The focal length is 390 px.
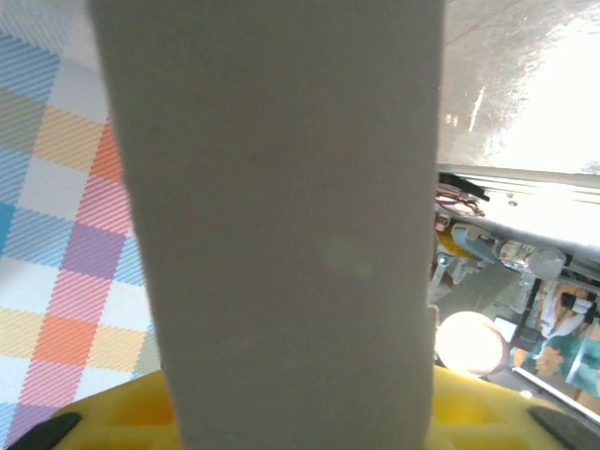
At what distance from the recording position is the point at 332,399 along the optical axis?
0.060 m

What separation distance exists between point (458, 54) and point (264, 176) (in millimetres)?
134

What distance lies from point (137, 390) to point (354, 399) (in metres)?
0.040

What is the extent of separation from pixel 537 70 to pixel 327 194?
0.134 meters

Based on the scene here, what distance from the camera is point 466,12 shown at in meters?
0.123

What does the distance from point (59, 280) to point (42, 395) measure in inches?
8.77

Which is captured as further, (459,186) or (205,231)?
(459,186)

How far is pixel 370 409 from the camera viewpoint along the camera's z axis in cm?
6.1

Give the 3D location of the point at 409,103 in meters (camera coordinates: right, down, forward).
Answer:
(0.014, -0.016, 0.051)

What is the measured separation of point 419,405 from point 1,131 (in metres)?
0.746

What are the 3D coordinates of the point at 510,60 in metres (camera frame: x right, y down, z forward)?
(0.077, -0.060, 0.142)

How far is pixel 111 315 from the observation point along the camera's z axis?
28.18 inches

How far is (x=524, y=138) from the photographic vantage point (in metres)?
0.219

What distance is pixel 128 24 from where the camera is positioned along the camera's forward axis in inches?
1.79

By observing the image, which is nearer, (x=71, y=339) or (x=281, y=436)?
(x=281, y=436)

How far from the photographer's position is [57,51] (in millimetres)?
528

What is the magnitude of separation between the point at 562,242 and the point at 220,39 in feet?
2.417

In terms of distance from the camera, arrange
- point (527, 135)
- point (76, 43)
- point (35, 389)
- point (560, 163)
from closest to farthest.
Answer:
point (527, 135) → point (560, 163) → point (76, 43) → point (35, 389)

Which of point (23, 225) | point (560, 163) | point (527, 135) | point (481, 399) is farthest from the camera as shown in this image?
point (23, 225)

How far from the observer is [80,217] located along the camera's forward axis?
2.176ft

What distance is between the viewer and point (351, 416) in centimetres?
6.2

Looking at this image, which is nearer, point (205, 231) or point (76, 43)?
point (205, 231)

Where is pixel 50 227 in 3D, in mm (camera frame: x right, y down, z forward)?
(-424, 5, 650)
